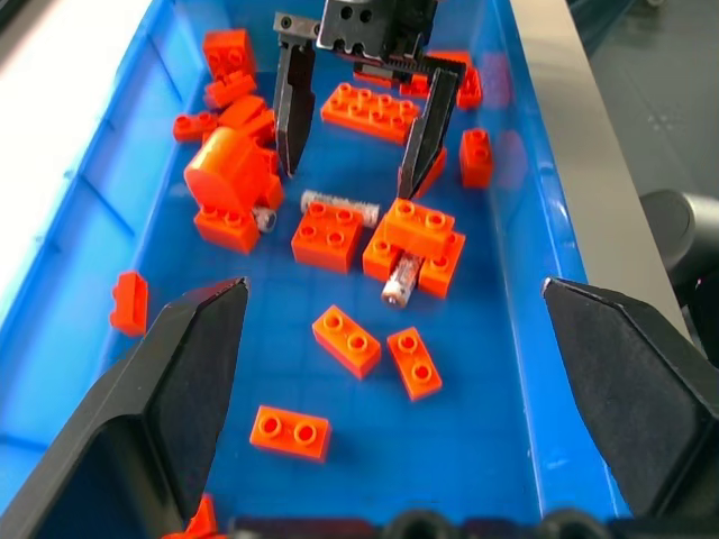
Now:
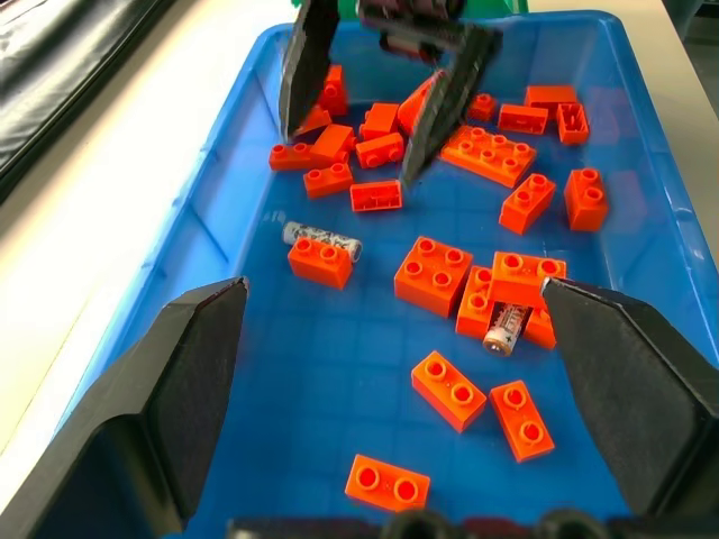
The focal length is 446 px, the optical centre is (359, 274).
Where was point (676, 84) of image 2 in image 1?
[564, 50]
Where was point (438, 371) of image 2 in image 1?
[336, 323]
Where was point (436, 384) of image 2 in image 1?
[334, 336]
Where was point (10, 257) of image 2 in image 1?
out of view
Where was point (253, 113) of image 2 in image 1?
[150, 81]
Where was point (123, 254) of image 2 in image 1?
[20, 230]
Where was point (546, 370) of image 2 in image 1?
[438, 317]
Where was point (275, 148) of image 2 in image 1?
[179, 119]
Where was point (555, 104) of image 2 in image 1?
hidden
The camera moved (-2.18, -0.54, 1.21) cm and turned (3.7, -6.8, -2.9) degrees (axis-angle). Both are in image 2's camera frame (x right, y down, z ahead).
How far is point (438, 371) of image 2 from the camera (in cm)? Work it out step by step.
Same point in image 1: (336, 323)
Lens distortion: small
Without the rotation = (336, 323) rotated by (-3.7, 6.8, 2.9) degrees = (386, 353)
Parallax in x = 386 − 438 = -52 px
Pixels from centre = 386 − 359 = 27 px
Depth = (focal length × move right − pixels from centre × move ahead) ÷ parallax = (446 × (-2.18) − 27 × 1.21) ÷ (-52) = (-972.28 − 32.67) ÷ (-52) = -1004.95 ÷ (-52) = 19.3 cm
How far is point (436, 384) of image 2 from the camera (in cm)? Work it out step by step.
Same point in image 1: (334, 336)
Lens distortion: small
Without the rotation = (334, 336) rotated by (-3.7, 6.8, 2.9) degrees = (383, 366)
Parallax in x = 383 − 436 = -53 px
Pixels from centre = 383 − 359 = 24 px
Depth = (focal length × move right − pixels from centre × move ahead) ÷ parallax = (446 × (-2.18) − 24 × 1.21) ÷ (-53) = (-972.28 − 29.04) ÷ (-53) = -1001.32 ÷ (-53) = 18.9 cm
